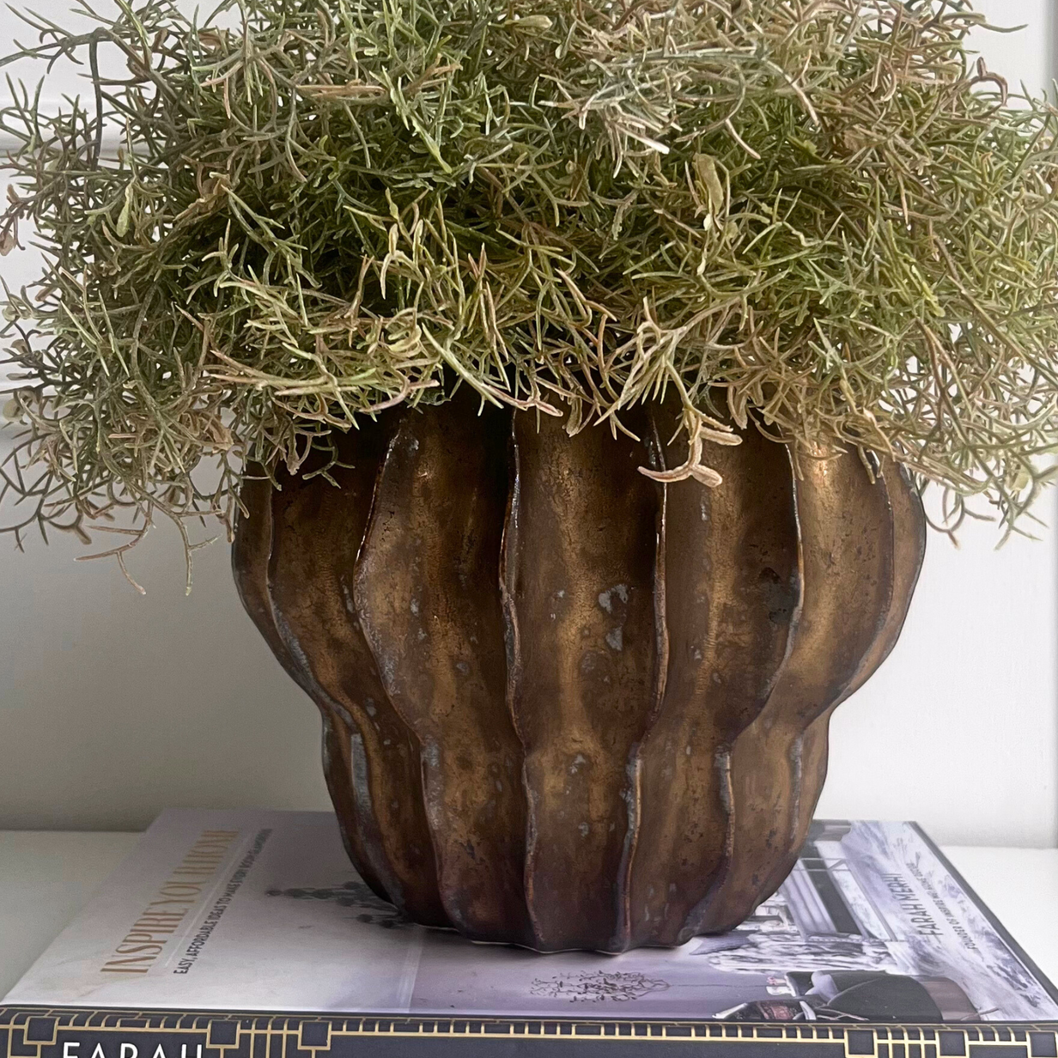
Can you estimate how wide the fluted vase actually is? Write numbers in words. Fifteen centimetres
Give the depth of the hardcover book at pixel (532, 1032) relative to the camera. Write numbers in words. Fifty-five centimetres
